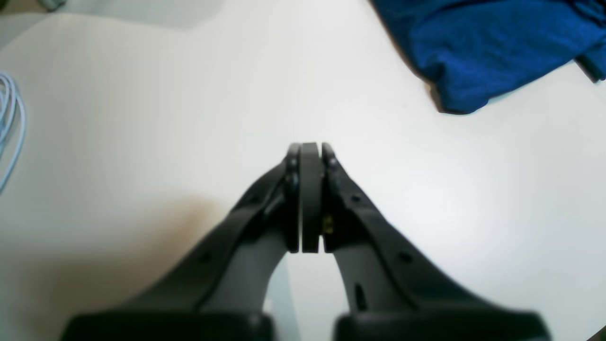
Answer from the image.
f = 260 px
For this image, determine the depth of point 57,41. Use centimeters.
25.1
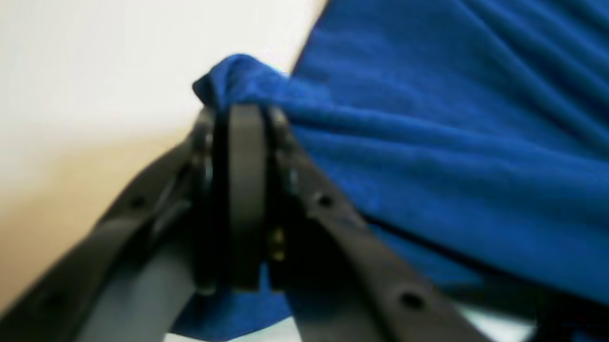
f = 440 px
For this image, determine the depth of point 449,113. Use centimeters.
23.4
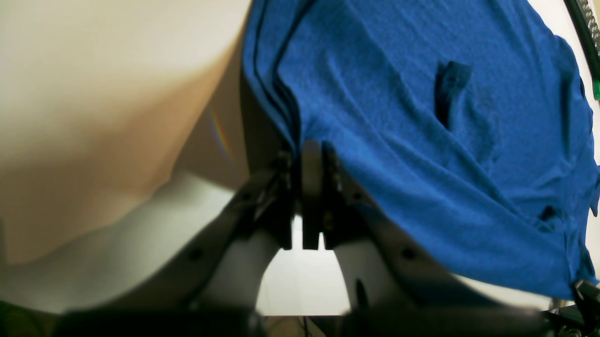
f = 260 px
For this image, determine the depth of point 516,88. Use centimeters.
27.6
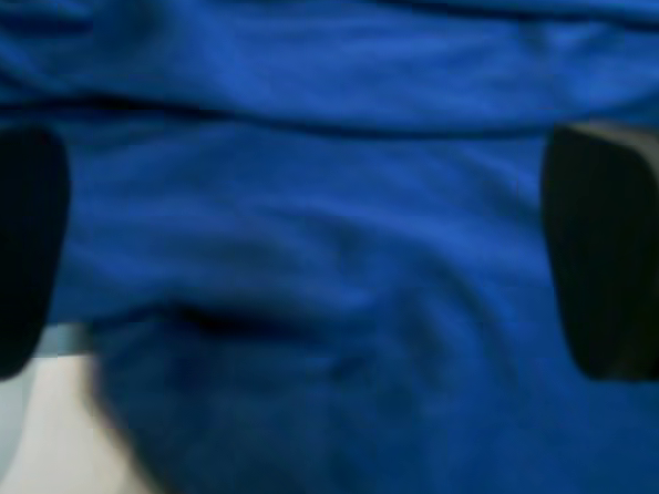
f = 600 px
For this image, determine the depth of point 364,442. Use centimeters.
17.3
